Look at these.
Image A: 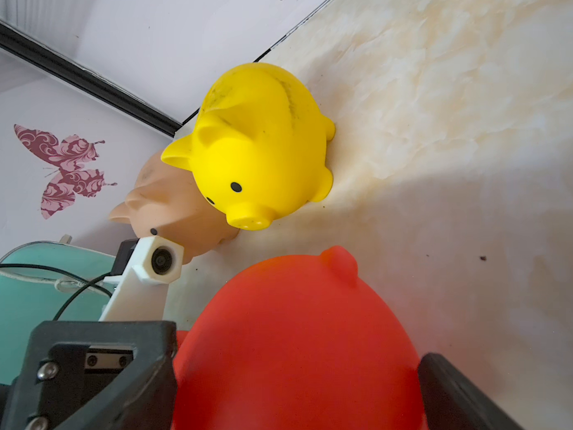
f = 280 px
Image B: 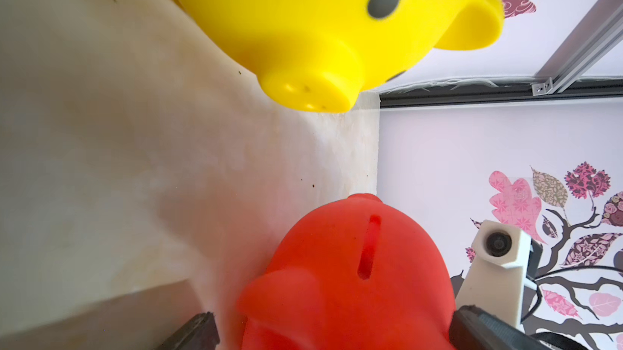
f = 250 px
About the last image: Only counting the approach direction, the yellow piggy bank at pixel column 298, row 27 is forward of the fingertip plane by 0.9 cm.
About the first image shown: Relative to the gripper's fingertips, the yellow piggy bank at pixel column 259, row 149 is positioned 2.6 cm left, 4.4 cm up and 11.3 cm forward.
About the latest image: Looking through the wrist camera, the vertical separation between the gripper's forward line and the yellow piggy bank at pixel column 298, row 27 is 9.2 cm up.
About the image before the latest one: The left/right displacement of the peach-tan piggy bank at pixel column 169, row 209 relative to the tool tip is 12.1 cm left.
